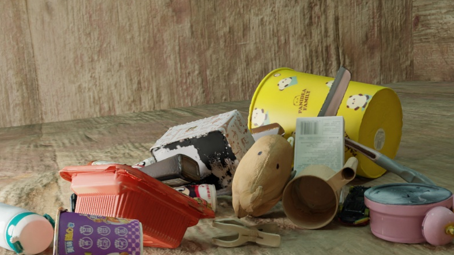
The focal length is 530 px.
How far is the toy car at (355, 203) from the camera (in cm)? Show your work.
Edges: (354, 185), (354, 226)
True size ~ 6.3 cm
Size in pixels = 226 - 185 = 41 px
Depth = focal length * true size / size in pixels = 530 * 6.3 / 41 = 81.4 cm
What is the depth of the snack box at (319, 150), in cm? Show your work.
Edges: (335, 115), (335, 172)
True size ~ 9.9 cm
Size in pixels = 172 - 115 = 57 px
Depth = focal length * true size / size in pixels = 530 * 9.9 / 57 = 92.1 cm
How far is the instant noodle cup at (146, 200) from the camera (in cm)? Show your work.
Edges: (62, 169), (186, 230)
True size ~ 19.3 cm
Size in pixels = sqrt((186 - 62)**2 + (230 - 169)**2) = 138 px
Depth = focal length * true size / size in pixels = 530 * 19.3 / 138 = 74.1 cm
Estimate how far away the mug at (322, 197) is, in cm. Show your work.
Edges: (351, 157), (314, 229)
True size ~ 12.6 cm
Size in pixels = sqrt((351 - 314)**2 + (229 - 157)**2) = 81 px
Depth = focal length * true size / size in pixels = 530 * 12.6 / 81 = 82.4 cm
